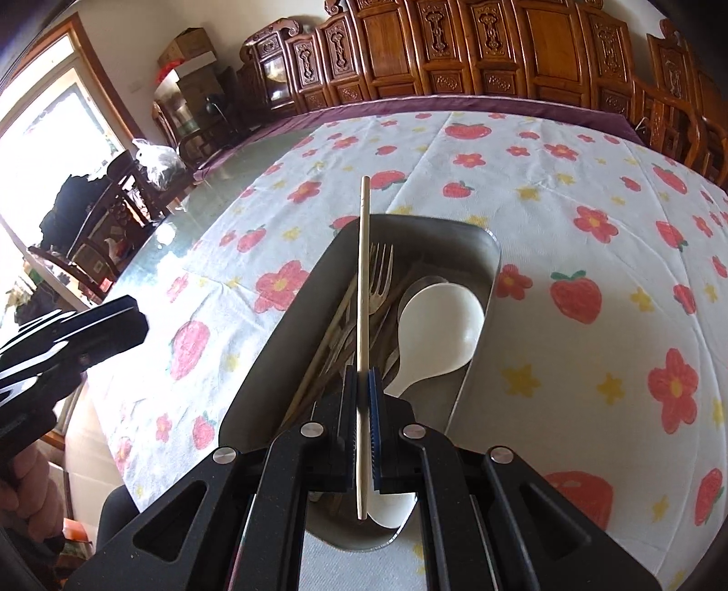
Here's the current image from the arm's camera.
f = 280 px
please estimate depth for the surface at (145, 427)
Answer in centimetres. 23.1
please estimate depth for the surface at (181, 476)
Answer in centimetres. 18.6
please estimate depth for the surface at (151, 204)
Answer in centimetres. 109.0
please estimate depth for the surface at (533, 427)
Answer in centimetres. 14.0
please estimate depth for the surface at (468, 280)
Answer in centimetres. 20.9
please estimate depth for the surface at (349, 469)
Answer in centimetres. 6.8
